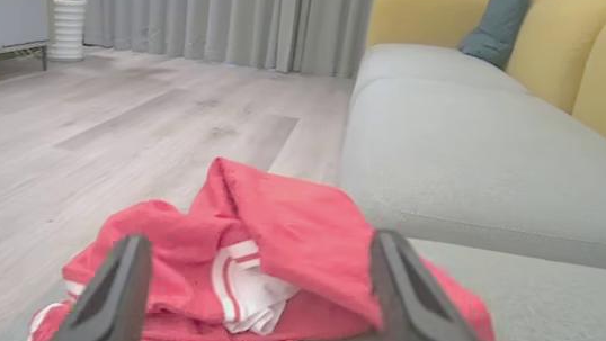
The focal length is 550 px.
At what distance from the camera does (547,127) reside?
119.6 cm

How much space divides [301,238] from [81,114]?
2108mm

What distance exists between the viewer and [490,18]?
99.49 inches

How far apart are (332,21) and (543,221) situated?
3.288 m

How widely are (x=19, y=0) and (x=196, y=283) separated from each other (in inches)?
110.55

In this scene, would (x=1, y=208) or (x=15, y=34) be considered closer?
(x=1, y=208)

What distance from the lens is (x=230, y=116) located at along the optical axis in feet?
8.060

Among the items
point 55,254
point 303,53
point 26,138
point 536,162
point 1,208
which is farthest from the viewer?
point 303,53

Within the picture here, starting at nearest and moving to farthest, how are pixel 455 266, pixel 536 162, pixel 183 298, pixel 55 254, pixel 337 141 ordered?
pixel 183 298, pixel 455 266, pixel 536 162, pixel 55 254, pixel 337 141

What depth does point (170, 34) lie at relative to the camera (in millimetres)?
3964

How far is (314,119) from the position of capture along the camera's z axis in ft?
8.542

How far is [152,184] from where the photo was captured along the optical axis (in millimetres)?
1588

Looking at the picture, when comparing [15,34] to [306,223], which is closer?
[306,223]

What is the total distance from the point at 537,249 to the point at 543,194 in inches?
4.11

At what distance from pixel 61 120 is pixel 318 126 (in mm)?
1082

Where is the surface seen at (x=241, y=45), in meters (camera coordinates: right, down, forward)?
(-0.439, -0.880, 3.918)

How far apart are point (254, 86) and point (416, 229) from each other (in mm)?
2588

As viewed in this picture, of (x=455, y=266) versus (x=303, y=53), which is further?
(x=303, y=53)

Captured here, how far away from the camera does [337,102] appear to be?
3023mm

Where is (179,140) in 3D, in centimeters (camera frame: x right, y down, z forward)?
(-45.9, -11.2, 202.4)

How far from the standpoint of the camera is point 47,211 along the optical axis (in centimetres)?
132.7

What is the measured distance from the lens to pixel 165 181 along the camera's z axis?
1.619 meters

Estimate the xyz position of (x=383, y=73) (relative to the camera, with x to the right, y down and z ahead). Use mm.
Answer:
(260, -316, 1855)
